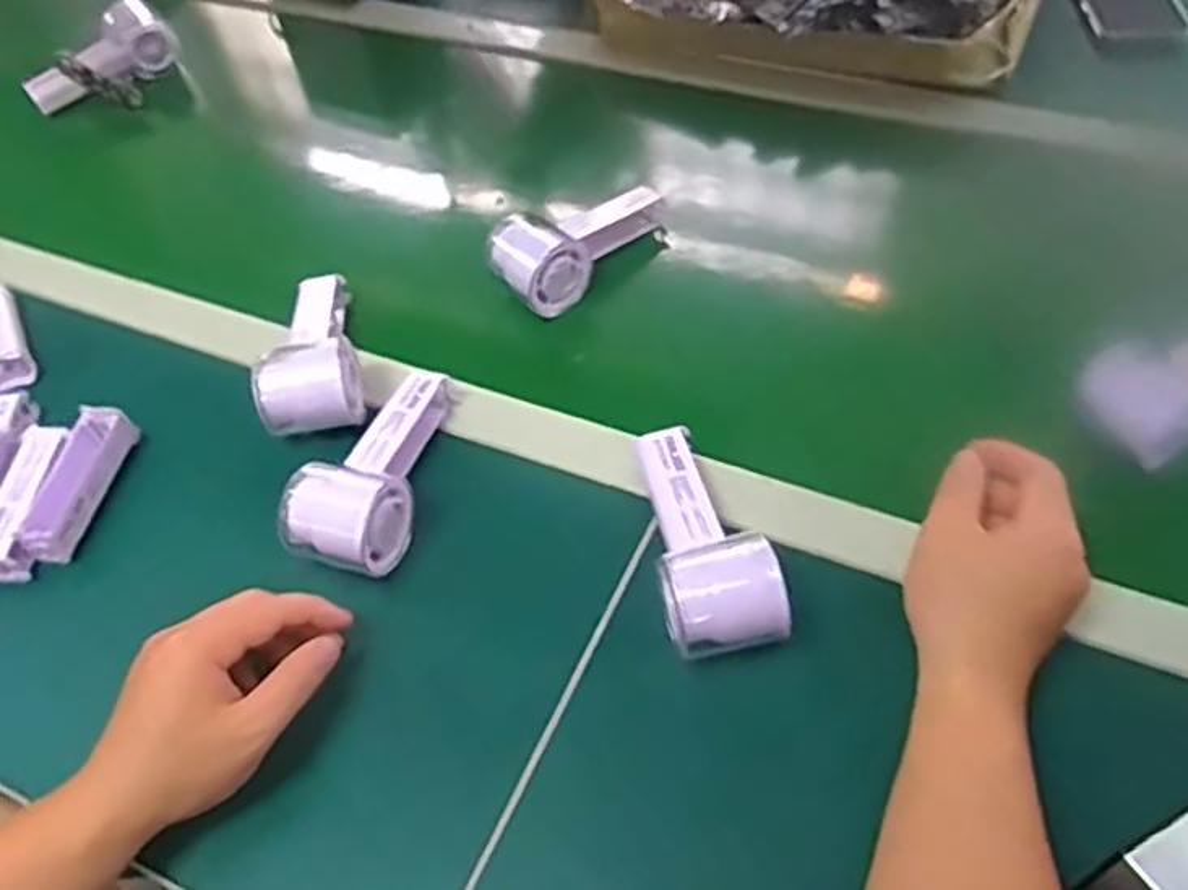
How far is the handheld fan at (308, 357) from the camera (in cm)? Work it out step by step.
Edge pixels: (308, 278), (308, 434)
Physical span across the view ~ 10.8 cm
Span in pixels = 434 - 278 = 156 px
Focal length ~ 960 px
Depth = focal length * physical span / span in pixels = 960 * 10.8 / 156 = 66.5 cm
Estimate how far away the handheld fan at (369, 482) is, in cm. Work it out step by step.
Edge pixels: (416, 370), (357, 573)
Physical span across the view ~ 13.1 cm
Span in pixels = sqrt((416 - 357)**2 + (573 - 370)**2) = 211 px
Depth = focal length * physical span / span in pixels = 960 * 13.1 / 211 = 59.6 cm
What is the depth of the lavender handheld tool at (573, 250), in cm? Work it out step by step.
Edge pixels: (524, 303), (653, 188)
Physical span across the view ~ 12.8 cm
Span in pixels = sqrt((653 - 524)**2 + (303 - 188)**2) = 173 px
Depth = focal length * physical span / span in pixels = 960 * 12.8 / 173 = 71.0 cm
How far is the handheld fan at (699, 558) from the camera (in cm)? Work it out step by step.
Edge pixels: (680, 425), (726, 653)
Physical span across the view ~ 13.1 cm
Span in pixels = sqrt((726 - 680)**2 + (653 - 425)**2) = 233 px
Depth = focal length * physical span / span in pixels = 960 * 13.1 / 233 = 54.0 cm
